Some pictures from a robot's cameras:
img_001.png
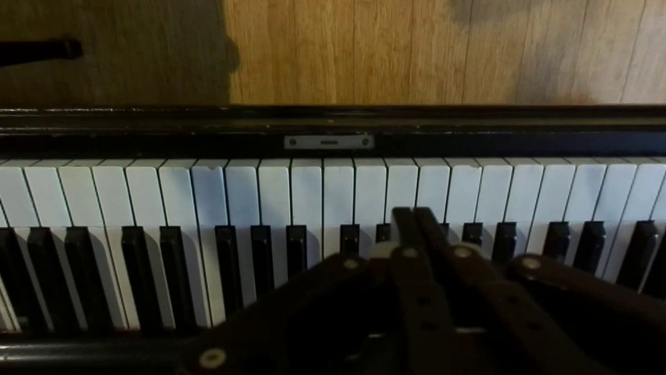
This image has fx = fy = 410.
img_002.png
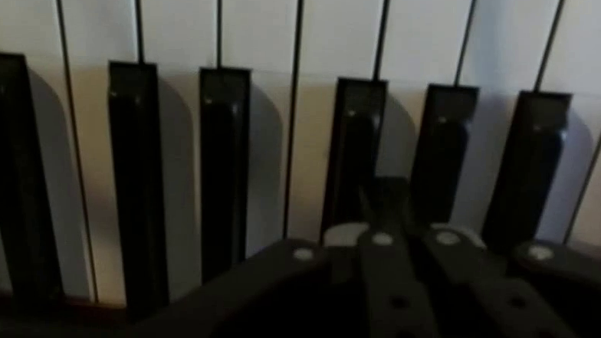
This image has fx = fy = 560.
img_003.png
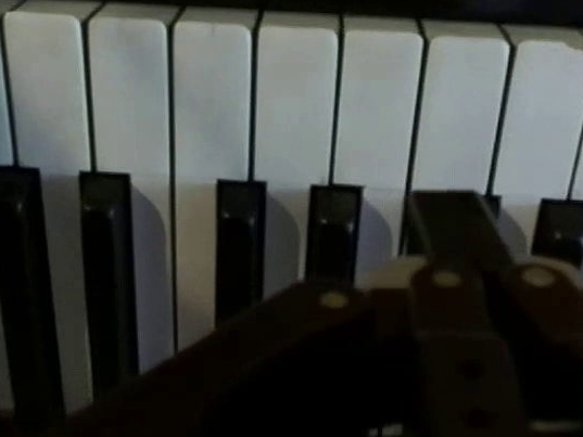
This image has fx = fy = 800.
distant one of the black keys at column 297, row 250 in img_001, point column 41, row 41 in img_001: point column 41, row 41 in img_001
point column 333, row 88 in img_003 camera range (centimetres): 22.4
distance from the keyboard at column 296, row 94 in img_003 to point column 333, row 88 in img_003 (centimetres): 1.1
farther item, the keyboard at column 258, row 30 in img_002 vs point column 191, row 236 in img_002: point column 191, row 236 in img_002
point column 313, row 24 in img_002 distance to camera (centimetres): 16.1
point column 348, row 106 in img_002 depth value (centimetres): 16.7
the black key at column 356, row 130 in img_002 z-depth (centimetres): 16.8
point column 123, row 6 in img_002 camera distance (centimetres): 16.1
